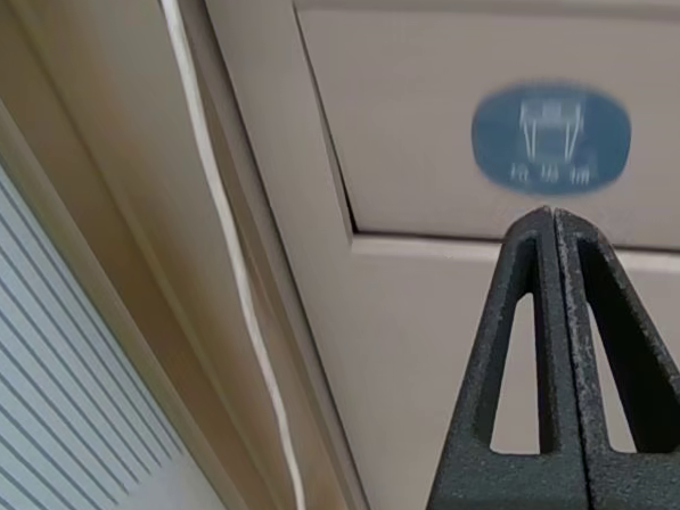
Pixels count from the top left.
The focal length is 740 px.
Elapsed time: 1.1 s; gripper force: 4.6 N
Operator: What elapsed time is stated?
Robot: The stated elapsed time is 1.1 s.
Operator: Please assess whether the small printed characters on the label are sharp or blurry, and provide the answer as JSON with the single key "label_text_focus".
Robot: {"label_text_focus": "blurry"}
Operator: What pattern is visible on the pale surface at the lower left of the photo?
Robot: Thin parallel dark lines
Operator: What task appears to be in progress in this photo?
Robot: A gripper with closed fingers appears to be positioned in front of a pale panelled surface, although the exact task is unclear.
Operator: From this vantage point, how far off is the round blue sticker at [551, 138], in cm? Reply in plain English.
Robot: Around 45.9 cm.
